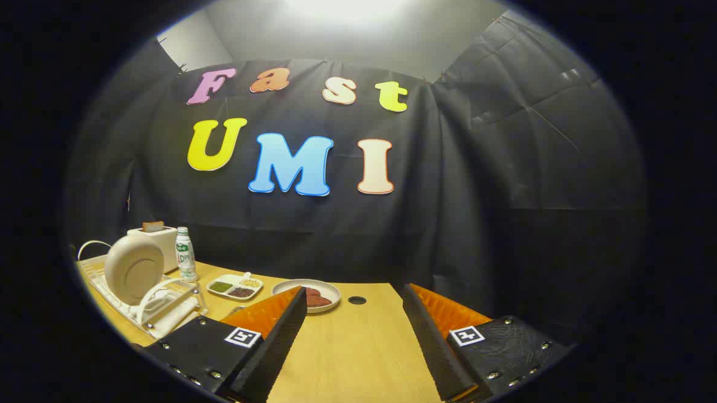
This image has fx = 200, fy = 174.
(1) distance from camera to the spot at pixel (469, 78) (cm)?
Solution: approximately 71 cm
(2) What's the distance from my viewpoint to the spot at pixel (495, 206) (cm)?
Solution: approximately 58 cm
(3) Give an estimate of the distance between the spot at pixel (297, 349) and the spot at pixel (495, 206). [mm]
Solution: approximately 733 mm
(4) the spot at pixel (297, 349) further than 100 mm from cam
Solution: yes
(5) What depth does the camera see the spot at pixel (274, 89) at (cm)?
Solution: approximately 83 cm
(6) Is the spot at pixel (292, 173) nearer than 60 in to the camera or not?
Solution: yes
